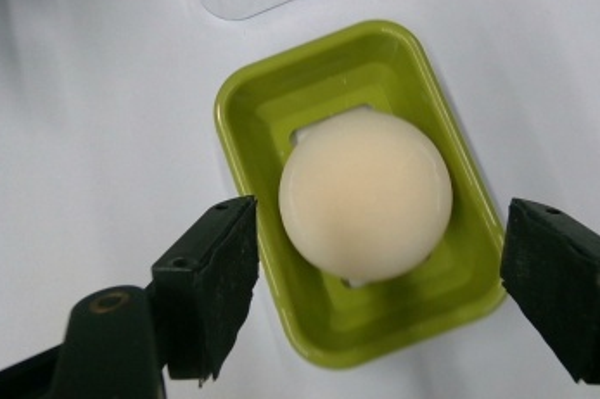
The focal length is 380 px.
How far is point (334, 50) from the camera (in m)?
0.16
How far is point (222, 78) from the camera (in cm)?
20.2
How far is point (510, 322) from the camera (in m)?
0.17
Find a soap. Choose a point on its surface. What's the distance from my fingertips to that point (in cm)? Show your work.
Where the fingertips would meet: at (373, 213), depth: about 11.2 cm
Soap: at (365, 192), depth: about 13.8 cm
Ahead = object depth - fingertip depth = 13.8 - 11.2 = 2.6 cm
Right of the fingertips: about -0.1 cm
Down from the fingertips: about -0.6 cm
Total distance = sqrt(ahead^2 + right^2 + down^2) = sqrt(2.6^2 + (-0.1)^2 + (-0.6)^2) = 2.7 cm
